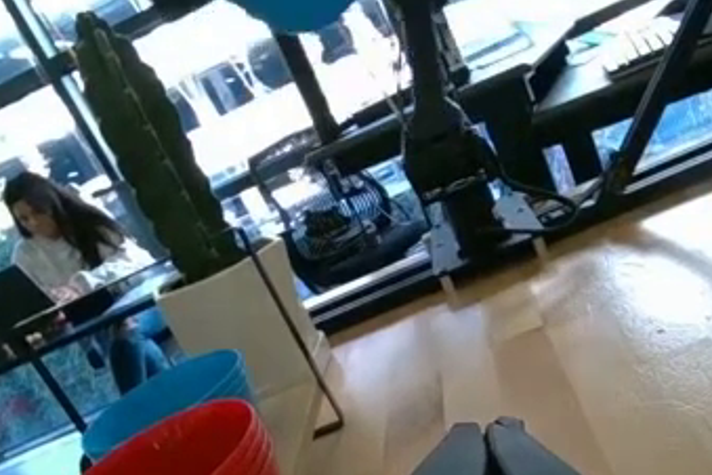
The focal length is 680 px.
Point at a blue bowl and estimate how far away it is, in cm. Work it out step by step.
Position in the image: (177, 389)
Edges: (86, 430), (244, 372)
Size in pixels = sqrt((244 - 86)^2 + (430 - 372)^2) = 168 px
Actual size ≈ 12.0 cm
Distance = focal length * actual size / size in pixels = 680 * 12.0 / 168 = 48.6 cm
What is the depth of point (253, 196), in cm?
339.8
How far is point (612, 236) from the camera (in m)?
0.71
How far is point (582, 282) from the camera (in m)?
0.64
